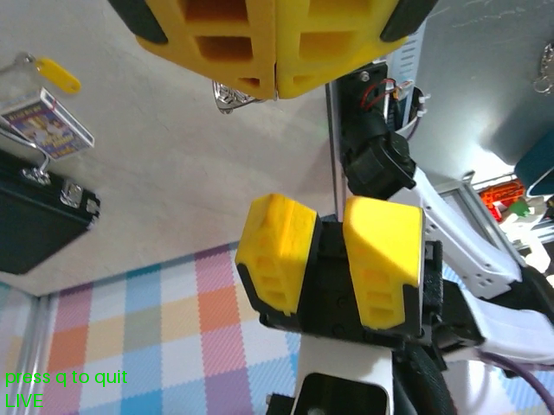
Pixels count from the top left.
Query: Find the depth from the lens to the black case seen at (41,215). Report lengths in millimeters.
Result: 466
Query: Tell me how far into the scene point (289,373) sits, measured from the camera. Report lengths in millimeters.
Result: 644
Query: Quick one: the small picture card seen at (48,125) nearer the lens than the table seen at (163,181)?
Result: Yes.
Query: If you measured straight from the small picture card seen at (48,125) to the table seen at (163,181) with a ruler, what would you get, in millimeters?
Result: 181
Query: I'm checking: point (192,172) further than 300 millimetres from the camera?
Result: Yes.
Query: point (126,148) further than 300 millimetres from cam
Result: Yes.
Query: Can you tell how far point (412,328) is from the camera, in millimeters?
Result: 148
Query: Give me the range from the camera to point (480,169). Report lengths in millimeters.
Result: 732
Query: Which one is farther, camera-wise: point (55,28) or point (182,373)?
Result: point (182,373)
